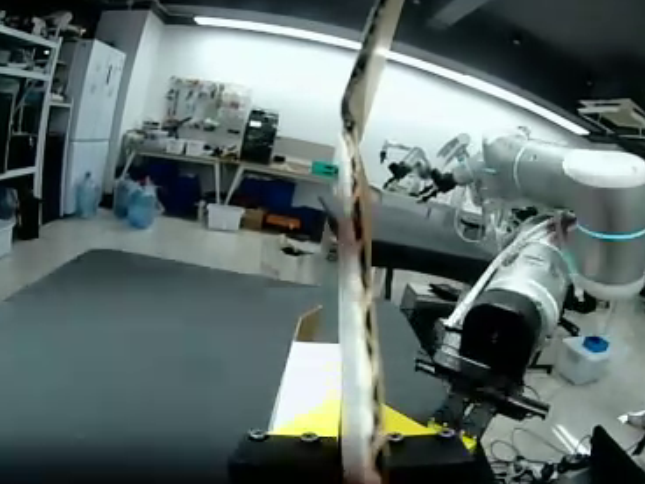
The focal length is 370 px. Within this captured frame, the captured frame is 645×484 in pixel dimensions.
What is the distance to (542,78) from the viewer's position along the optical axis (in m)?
4.32

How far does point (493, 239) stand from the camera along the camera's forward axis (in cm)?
194.2

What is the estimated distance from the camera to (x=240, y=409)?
0.35 m

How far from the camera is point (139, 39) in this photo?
3778mm

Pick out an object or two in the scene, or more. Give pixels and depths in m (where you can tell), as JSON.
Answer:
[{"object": "table", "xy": [53, 363], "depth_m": 0.331}, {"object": "back panel", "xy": [358, 309]}]

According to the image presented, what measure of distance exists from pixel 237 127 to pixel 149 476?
4840 mm

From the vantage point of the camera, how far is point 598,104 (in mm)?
3448

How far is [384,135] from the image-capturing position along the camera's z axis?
4.78 metres

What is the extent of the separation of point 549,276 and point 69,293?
2.240 ft

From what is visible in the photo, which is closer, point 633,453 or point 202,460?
point 202,460

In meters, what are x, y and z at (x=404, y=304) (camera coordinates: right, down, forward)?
(0.525, 0.401, 2.331)

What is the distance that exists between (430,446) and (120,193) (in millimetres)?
4287

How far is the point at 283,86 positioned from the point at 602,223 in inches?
188.67

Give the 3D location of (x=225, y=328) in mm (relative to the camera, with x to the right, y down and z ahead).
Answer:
(-143, 124, 515)

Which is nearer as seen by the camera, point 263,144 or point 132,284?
point 132,284

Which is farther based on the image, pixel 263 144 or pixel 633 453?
pixel 263 144

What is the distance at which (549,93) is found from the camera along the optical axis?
173.59 inches

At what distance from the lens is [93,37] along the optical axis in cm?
369.3
